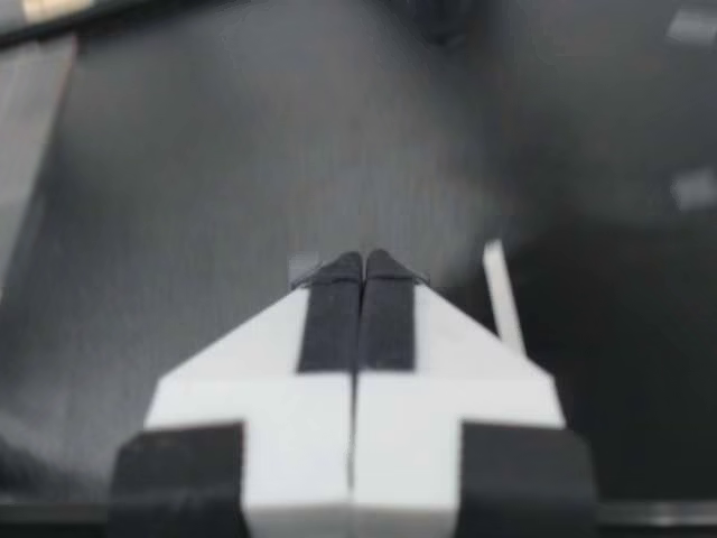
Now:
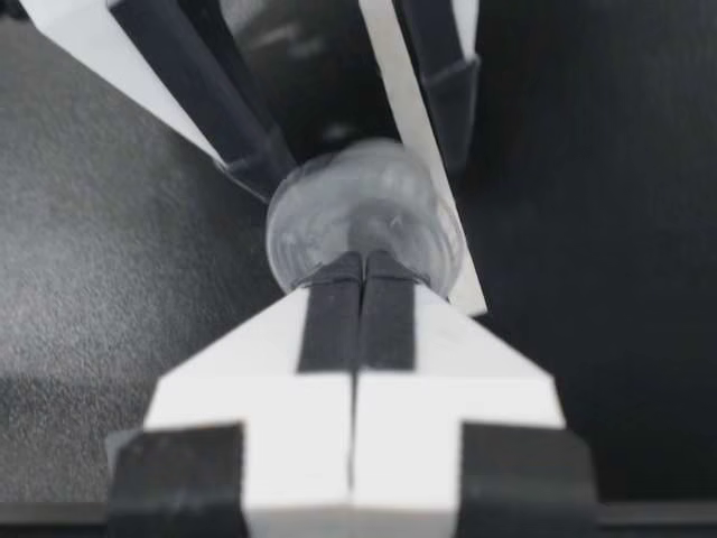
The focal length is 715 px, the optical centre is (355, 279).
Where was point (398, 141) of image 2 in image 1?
hidden
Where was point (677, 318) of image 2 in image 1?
out of view
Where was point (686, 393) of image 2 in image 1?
out of view
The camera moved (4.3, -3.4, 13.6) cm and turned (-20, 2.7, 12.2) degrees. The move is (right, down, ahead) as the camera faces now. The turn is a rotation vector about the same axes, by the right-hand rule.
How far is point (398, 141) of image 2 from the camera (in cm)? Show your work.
Same point in image 1: hidden, so can't triangulate
Depth ≈ 20.5 cm
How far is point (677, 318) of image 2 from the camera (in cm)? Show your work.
Same point in image 1: out of view, so can't triangulate
Depth ≈ 17.1 cm
